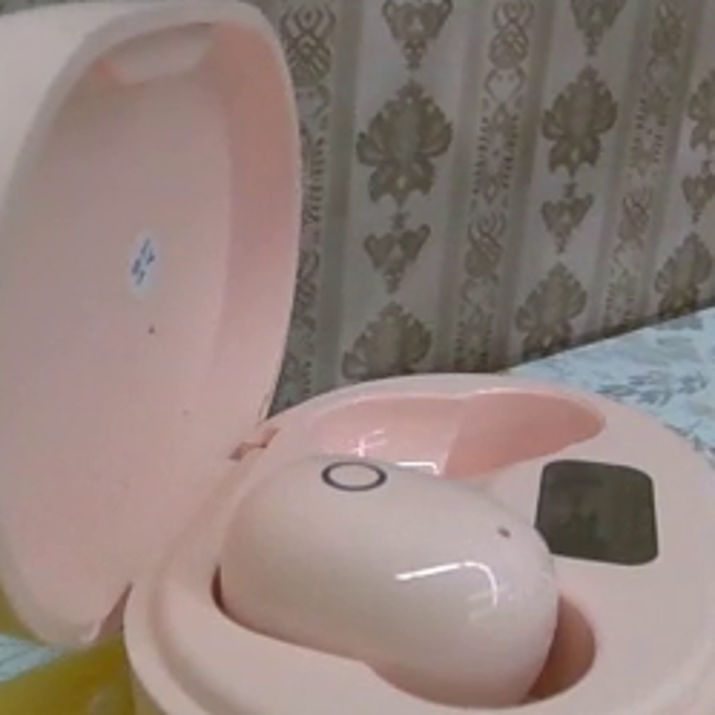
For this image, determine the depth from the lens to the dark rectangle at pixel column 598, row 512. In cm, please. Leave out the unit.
8.0

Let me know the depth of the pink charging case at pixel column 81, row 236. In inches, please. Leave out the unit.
3.0

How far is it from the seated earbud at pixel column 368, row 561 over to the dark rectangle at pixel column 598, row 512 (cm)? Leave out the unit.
2.2

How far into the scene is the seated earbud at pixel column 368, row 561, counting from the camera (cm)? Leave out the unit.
6.4

